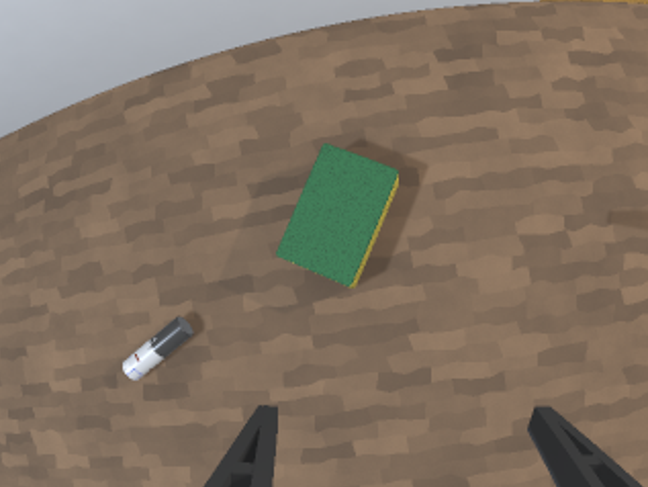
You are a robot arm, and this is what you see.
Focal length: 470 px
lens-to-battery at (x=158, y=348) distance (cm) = 37.5
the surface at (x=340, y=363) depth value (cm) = 37.2
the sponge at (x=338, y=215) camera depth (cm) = 35.0
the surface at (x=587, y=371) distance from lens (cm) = 34.1
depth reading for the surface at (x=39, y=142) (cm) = 45.0
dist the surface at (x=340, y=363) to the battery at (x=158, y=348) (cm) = 15.4
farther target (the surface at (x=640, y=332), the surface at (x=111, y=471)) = surface at (x=111, y=471)
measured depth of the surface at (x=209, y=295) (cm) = 39.6
